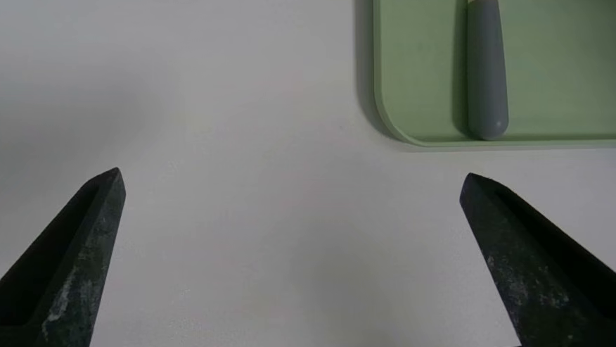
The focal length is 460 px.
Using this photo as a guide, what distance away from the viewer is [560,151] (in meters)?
0.343

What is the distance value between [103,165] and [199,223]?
0.058m

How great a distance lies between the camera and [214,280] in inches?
9.47

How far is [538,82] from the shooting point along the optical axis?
32.9 cm

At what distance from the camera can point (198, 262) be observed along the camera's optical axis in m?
0.237

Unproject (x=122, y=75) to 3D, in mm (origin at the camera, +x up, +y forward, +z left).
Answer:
(49, 222, 93)

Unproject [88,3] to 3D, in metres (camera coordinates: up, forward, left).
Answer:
(0.084, 0.216, 0.107)

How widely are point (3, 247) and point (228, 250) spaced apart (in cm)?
11.1

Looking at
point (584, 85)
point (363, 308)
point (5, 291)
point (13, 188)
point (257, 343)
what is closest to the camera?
point (5, 291)

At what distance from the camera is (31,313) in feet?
0.232

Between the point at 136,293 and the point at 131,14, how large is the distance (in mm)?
142

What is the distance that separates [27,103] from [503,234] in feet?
0.681

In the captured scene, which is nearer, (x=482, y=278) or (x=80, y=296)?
(x=80, y=296)

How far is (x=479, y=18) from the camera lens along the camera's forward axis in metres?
0.293

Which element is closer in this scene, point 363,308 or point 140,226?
point 140,226

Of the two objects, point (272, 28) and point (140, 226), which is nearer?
point (140, 226)

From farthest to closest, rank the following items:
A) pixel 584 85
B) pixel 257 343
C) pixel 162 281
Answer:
1. pixel 584 85
2. pixel 257 343
3. pixel 162 281

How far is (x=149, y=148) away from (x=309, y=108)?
92 mm

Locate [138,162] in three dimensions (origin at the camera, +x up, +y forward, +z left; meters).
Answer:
(0.006, 0.225, 0.087)

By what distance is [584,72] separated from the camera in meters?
0.347

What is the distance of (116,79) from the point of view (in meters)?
0.221

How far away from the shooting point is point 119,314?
220 mm
